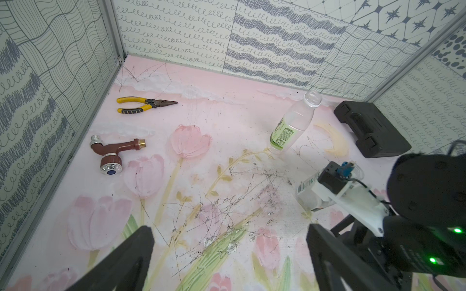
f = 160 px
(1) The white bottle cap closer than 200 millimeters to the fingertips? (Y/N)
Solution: N
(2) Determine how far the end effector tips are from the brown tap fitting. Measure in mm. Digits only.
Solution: 347
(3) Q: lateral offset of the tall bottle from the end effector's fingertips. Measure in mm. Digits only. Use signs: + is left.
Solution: -162
